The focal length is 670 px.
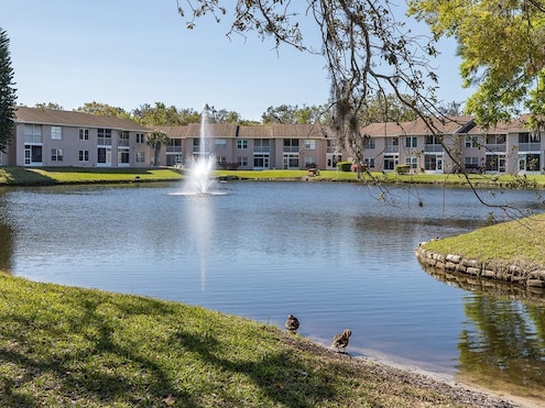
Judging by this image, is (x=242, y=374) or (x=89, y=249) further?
(x=89, y=249)

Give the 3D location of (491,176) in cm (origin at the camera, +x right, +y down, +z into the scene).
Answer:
(270, -34, 840)

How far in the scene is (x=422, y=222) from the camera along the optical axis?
3067 cm

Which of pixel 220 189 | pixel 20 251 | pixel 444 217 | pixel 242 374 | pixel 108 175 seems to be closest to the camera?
pixel 242 374

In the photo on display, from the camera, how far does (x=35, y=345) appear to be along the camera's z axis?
22.5 feet

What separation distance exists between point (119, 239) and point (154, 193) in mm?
27007

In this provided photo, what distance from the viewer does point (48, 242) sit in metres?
22.2

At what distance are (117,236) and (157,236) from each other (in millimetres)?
1451

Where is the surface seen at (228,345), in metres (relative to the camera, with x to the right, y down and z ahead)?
(-0.50, 1.62, 7.67)

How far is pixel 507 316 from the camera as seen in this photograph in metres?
13.1

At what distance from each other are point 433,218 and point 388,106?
2551cm

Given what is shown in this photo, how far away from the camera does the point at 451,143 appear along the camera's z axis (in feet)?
26.7

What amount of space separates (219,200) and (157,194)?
24.4ft

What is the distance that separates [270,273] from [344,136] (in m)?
9.96

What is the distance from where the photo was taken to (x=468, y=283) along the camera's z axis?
1641cm

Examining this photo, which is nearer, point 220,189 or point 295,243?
point 295,243

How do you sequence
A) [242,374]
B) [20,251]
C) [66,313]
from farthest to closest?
[20,251] > [66,313] > [242,374]

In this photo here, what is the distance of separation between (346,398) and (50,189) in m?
48.6

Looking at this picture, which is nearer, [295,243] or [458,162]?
[458,162]

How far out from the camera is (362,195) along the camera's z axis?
50258 mm

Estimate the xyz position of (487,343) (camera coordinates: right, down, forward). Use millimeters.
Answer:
(3532, 2302, 11204)

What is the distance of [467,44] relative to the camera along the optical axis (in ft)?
63.6

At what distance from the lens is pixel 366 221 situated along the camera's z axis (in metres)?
31.1
